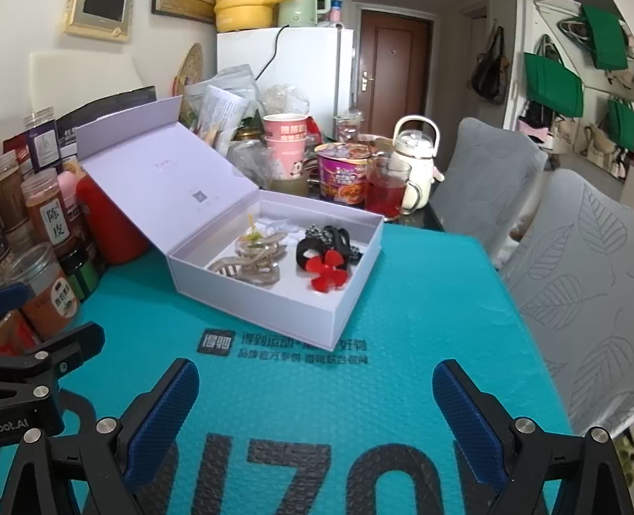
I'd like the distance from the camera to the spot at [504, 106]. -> Approximately 152.1 centimeters.
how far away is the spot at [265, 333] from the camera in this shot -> Approximately 32.7 centimeters.
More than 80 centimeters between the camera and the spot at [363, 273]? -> No.
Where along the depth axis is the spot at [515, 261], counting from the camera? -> Approximately 49.9 centimeters.
